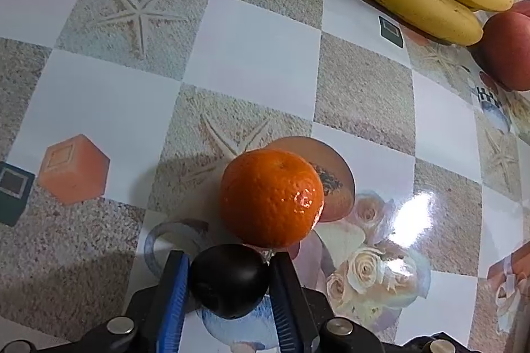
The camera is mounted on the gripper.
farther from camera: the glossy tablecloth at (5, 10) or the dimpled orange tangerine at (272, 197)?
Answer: glossy tablecloth
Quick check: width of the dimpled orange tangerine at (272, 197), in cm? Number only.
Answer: 3.8
